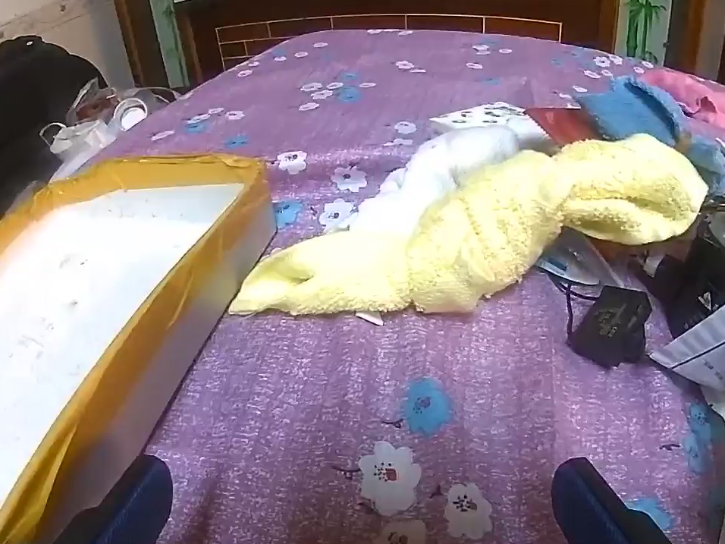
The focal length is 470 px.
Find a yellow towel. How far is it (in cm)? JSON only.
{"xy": [475, 226], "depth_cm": 18.1}
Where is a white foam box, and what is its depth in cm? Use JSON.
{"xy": [13, 332], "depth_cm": 20.7}
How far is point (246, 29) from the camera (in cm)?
113.7
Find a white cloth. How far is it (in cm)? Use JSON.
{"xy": [460, 158], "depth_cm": 21.9}
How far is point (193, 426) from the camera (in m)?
0.17
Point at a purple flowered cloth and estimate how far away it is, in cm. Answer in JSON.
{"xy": [339, 378], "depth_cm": 17.9}
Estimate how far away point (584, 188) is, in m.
0.17
